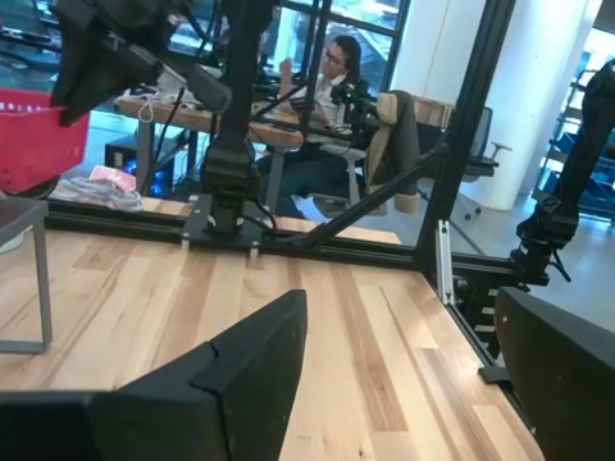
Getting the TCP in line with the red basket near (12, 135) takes 26.4 centimetres left and 2.2 centimetres up.
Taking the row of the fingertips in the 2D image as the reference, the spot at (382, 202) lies above it.
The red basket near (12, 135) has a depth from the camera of 29.0 centimetres.
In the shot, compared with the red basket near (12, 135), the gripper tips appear lower.
